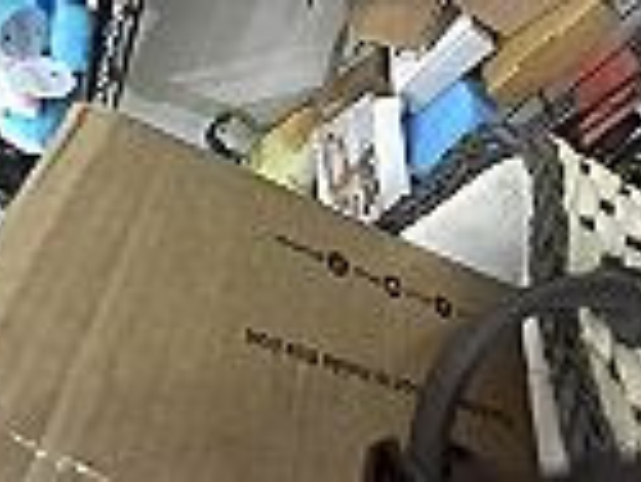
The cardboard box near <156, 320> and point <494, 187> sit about 0.159 metres from each other.
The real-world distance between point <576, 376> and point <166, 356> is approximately 0.130 metres.
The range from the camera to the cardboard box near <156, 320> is 0.154 metres.
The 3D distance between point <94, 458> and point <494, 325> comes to 0.119 metres.
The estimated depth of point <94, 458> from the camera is 0.130 metres.
